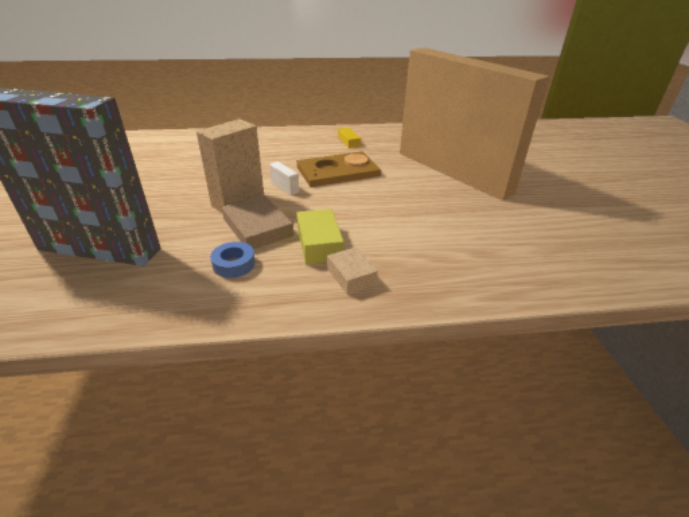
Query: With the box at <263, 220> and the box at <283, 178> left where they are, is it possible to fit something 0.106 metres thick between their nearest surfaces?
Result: no
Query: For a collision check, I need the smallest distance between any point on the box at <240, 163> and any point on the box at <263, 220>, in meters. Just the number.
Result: 0.007
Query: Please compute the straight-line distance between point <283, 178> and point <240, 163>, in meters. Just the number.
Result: 0.098
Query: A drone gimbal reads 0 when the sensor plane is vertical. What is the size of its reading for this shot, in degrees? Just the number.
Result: 37
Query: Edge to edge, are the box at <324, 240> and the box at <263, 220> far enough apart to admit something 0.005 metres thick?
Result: yes
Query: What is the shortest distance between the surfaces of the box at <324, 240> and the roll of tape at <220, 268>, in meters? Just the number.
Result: 0.068
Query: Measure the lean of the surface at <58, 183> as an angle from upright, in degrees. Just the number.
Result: 0
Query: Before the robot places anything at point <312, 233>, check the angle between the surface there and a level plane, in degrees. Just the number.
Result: 0
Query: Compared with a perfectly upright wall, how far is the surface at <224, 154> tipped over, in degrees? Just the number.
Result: 0
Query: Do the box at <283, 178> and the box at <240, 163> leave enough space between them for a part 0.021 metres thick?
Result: yes
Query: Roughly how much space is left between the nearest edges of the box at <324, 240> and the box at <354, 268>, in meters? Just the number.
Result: 0.007
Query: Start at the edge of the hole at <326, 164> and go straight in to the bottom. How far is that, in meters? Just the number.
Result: 0.013
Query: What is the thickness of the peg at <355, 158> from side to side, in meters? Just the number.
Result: 0.046
